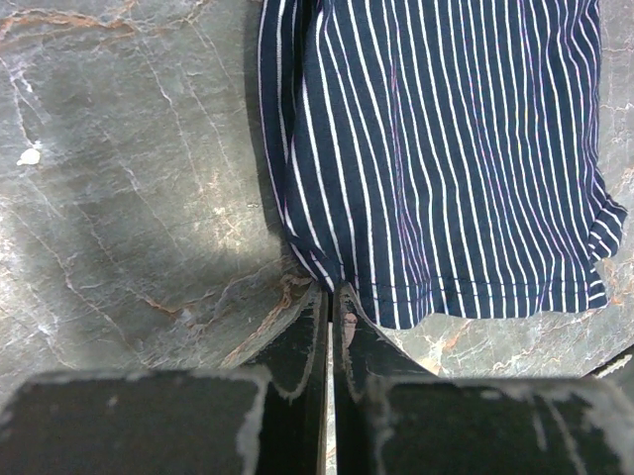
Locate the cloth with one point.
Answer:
[445, 148]

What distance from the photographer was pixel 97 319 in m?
0.119

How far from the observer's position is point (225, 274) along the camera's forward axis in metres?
0.135

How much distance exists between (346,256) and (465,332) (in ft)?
0.265

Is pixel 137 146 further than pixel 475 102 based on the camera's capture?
No

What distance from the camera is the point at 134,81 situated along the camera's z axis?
4.54 inches

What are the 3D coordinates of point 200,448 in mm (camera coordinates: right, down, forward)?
(-8, 15, 31)

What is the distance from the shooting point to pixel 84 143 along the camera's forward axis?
0.367 ft

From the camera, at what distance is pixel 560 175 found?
20.5cm

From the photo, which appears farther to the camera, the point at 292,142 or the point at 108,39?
the point at 292,142

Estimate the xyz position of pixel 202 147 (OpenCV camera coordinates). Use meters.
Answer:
(-0.033, -0.026, 0.126)

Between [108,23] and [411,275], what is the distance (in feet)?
0.412

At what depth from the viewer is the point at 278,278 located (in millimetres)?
144

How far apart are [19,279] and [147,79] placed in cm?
6.1

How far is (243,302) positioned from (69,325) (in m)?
0.048

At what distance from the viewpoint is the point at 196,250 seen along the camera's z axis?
130 mm

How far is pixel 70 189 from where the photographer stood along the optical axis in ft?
0.367

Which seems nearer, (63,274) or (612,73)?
(63,274)
